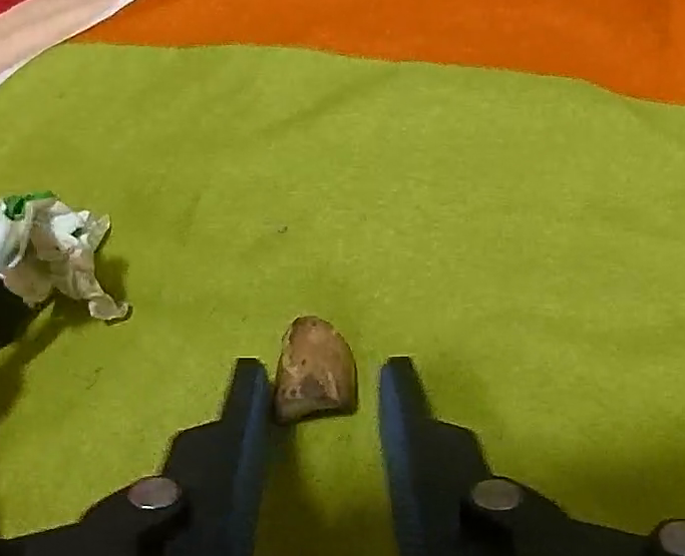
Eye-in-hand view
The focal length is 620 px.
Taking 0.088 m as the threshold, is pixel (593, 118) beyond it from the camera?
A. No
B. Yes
B
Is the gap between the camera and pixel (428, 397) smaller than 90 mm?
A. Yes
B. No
B
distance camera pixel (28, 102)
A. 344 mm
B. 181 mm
B
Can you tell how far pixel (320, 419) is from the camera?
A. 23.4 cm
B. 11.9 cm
B
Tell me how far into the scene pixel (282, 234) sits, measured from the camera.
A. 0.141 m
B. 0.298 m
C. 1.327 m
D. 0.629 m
A
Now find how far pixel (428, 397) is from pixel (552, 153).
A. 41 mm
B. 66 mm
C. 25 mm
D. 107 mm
B
